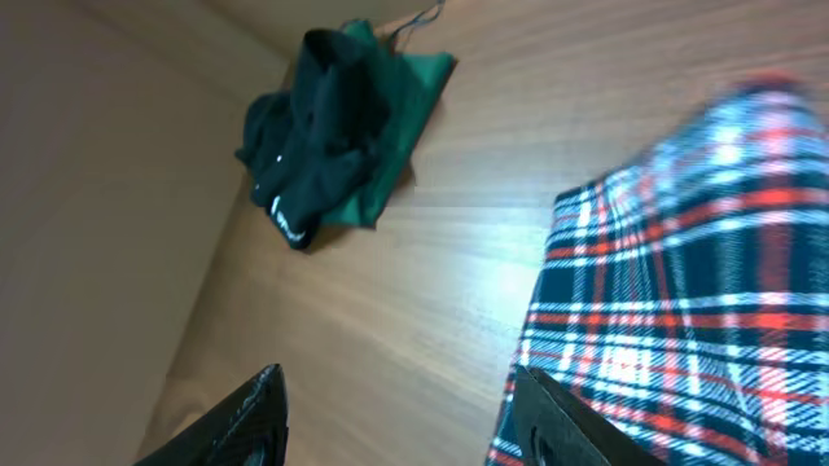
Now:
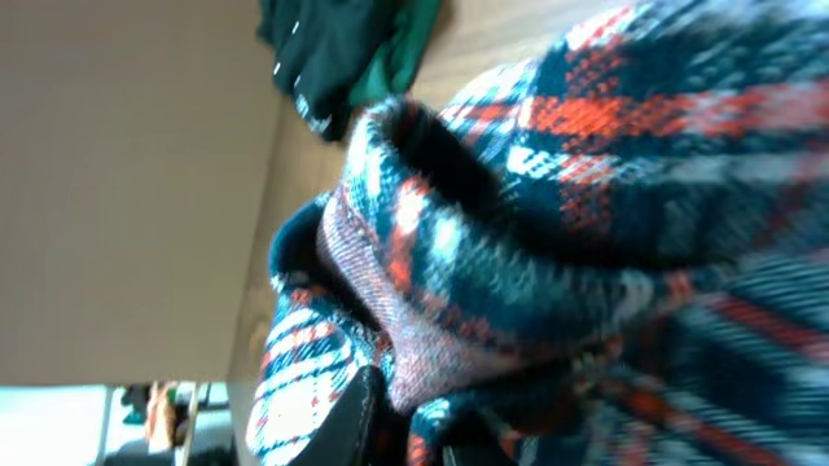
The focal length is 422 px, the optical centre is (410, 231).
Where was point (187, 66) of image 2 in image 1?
[151, 166]
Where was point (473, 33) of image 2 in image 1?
[426, 193]
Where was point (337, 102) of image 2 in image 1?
[312, 221]
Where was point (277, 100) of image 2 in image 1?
[229, 202]
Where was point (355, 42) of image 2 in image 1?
[339, 184]
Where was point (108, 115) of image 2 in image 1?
[63, 203]
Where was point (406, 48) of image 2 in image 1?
[374, 192]
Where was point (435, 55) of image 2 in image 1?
[397, 200]
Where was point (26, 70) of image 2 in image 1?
out of view
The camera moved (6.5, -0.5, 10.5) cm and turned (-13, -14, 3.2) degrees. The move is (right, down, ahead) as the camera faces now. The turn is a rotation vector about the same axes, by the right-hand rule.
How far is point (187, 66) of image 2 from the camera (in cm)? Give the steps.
Match in image 1: (151, 166)
Lens distortion: small
Without the rotation = (151, 166) rotated by (13, 14, -3.2) degrees = (262, 87)
Disparity in x = 262 - 187 = 75 px
Pixels from centre = 262 - 410 = -148 px
Depth = (focal length * move right - pixels from centre * move ahead) / disparity = (422 * 6.5 - (-148) * 10.5) / 75 = (2743 - (-1554)) / 75 = 4297 / 75 = 57.3 cm
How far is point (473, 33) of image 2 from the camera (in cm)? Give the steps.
Match in image 1: (426, 193)
Lens distortion: small
Without the rotation = (426, 193) rotated by (13, 14, -3.2) degrees = (531, 85)
Disparity in x = 531 - 473 = 58 px
Pixels from centre = 531 - 410 = 121 px
Depth = (focal length * move right - pixels from centre * move ahead) / disparity = (422 * 6.5 - 121 * 10.5) / 58 = (2743 - 1270.5) / 58 = 1472.5 / 58 = 25.4 cm
